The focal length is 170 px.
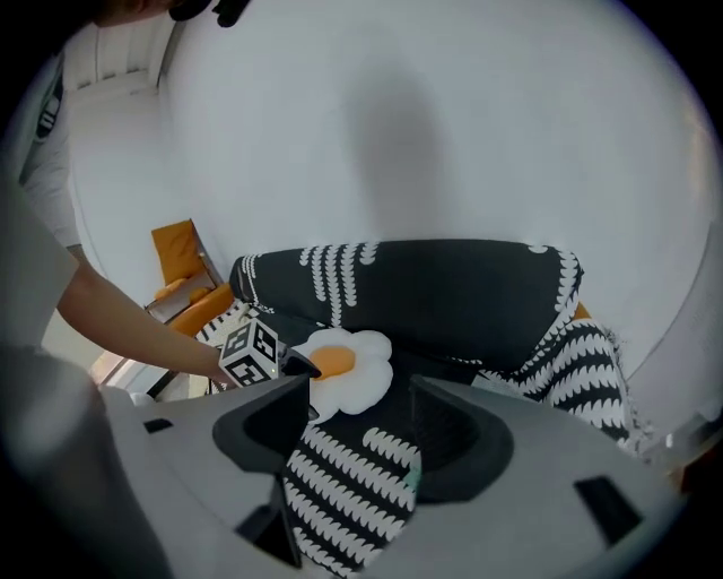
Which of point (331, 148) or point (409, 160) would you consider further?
point (331, 148)

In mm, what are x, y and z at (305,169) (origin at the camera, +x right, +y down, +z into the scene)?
(-168, -375, 435)

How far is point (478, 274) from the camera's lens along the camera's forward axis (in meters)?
0.314

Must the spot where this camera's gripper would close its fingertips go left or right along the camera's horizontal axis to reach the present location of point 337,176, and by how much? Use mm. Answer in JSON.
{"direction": "left", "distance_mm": 59}

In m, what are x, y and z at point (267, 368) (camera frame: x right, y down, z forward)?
(-0.127, 0.101, 0.202)

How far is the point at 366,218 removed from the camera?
442mm

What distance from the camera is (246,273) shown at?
88.1cm

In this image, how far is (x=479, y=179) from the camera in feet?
0.861

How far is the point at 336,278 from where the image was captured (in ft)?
1.703

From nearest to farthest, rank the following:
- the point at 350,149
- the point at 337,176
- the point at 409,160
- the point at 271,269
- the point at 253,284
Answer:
1. the point at 409,160
2. the point at 350,149
3. the point at 337,176
4. the point at 271,269
5. the point at 253,284

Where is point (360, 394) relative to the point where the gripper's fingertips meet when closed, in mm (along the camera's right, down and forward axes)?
(6, 162, 226)

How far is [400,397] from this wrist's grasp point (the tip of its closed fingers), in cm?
32.6

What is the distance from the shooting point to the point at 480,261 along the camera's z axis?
0.310 metres

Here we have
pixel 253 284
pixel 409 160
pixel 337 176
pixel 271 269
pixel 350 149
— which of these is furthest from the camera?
pixel 253 284

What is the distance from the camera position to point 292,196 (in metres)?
0.519

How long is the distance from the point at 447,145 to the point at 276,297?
2.766 feet

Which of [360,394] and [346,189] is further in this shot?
[346,189]

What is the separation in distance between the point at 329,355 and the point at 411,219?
0.413m

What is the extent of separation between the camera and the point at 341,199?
445 mm

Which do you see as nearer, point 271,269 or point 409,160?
point 409,160

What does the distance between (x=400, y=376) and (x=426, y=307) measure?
18.7cm

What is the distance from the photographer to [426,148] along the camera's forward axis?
278mm

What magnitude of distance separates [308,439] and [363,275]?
42.3cm

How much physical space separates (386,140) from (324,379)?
1.873 feet

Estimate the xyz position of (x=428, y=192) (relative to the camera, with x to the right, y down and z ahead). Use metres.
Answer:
(0.149, -0.222, 0.331)

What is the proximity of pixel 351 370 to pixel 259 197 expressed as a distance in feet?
2.445

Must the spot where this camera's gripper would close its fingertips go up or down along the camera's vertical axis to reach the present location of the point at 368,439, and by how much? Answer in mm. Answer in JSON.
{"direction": "down", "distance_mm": 247}
